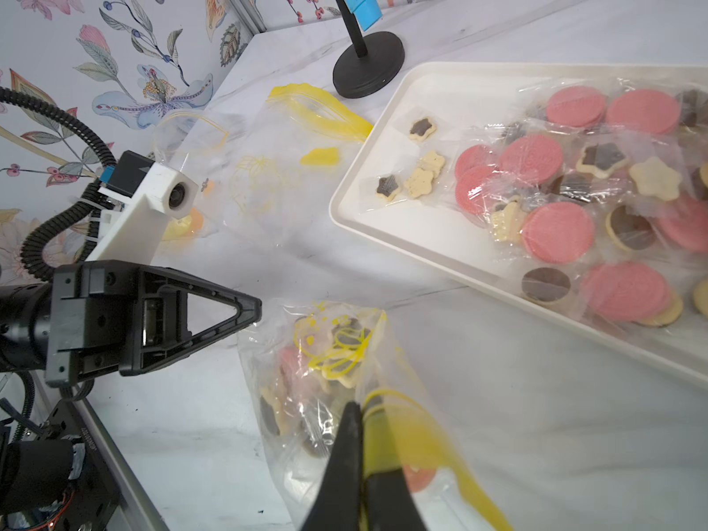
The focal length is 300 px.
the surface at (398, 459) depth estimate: 0.07 m
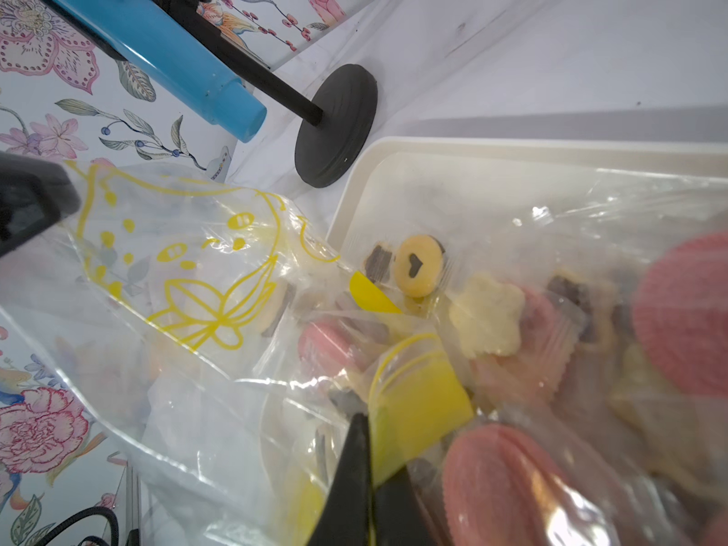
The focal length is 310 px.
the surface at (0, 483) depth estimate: 0.55 m
